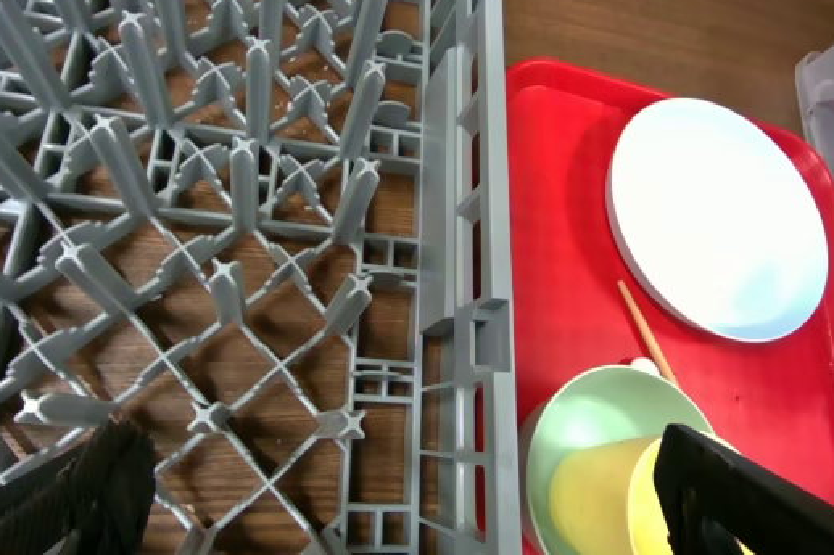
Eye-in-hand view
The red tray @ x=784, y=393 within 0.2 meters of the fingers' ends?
no
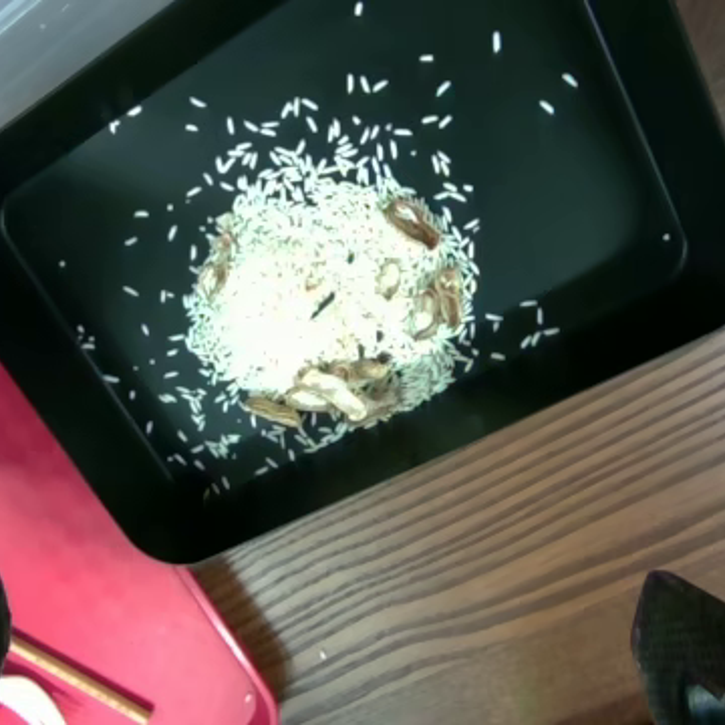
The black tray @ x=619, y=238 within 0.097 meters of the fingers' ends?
no
